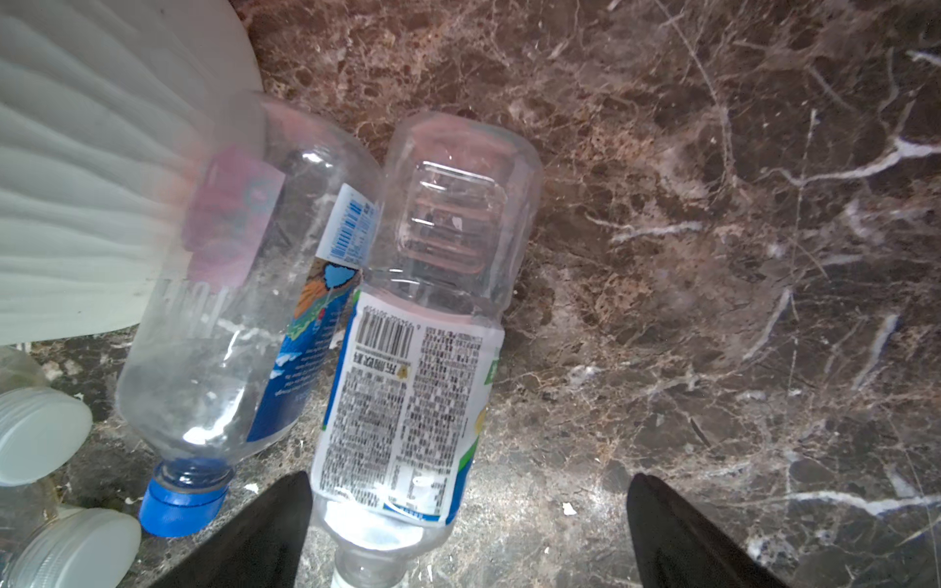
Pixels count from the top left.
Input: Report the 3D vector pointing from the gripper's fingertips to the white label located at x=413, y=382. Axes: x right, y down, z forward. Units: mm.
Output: (-18, -24, 24)
